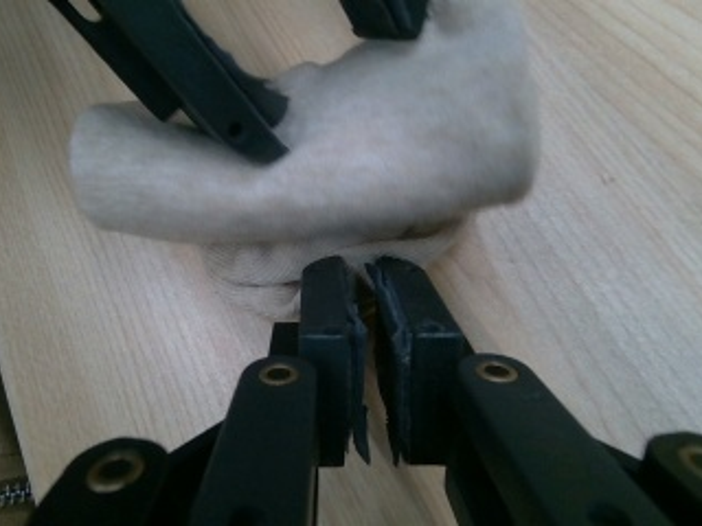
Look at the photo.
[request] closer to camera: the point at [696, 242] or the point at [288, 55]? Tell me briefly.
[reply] The point at [696, 242] is nearer the lens.
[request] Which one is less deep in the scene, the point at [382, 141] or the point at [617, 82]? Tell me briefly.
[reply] The nearer one is the point at [382, 141].
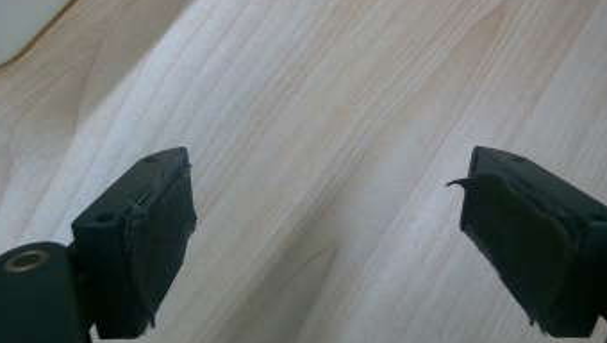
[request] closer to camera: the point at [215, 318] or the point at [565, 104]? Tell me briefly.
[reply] The point at [215, 318] is nearer the lens.
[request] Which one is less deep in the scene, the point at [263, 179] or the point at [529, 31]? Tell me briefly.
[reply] The nearer one is the point at [263, 179].
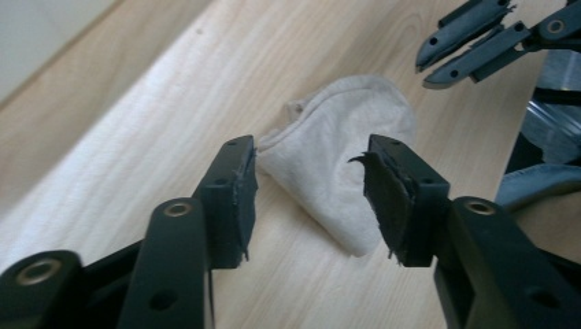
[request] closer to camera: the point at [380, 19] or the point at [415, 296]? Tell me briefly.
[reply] The point at [415, 296] is nearer the lens.
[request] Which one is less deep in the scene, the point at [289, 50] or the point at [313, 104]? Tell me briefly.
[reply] The nearer one is the point at [313, 104].
